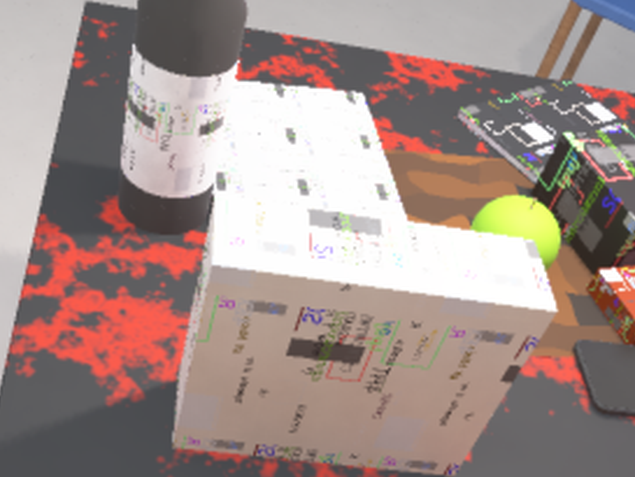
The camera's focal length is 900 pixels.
**what depth is the point at column 517, row 210 at**
Roughly 74.7 cm.

**what depth is the bottle near column 184, row 50 at**
Roughly 61.6 cm.

**what depth is the book near column 540, row 122 at**
Roughly 97.5 cm.

